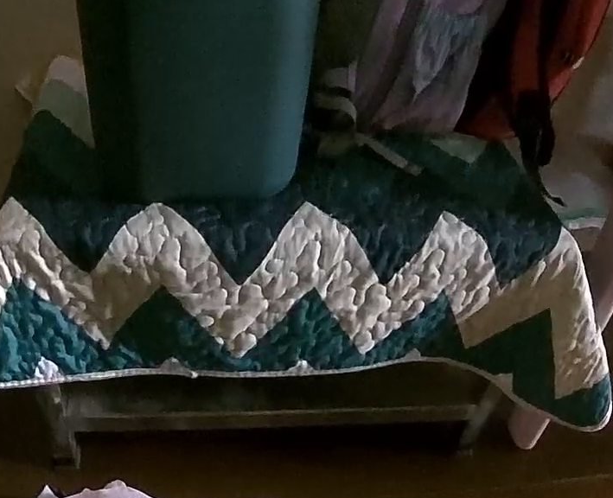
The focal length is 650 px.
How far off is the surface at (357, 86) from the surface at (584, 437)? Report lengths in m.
0.646

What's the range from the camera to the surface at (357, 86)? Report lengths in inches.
27.4

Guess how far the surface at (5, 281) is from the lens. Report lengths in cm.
54.8

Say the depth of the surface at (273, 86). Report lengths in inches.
21.3

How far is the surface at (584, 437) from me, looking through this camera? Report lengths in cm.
94.2

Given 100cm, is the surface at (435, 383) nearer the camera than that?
yes

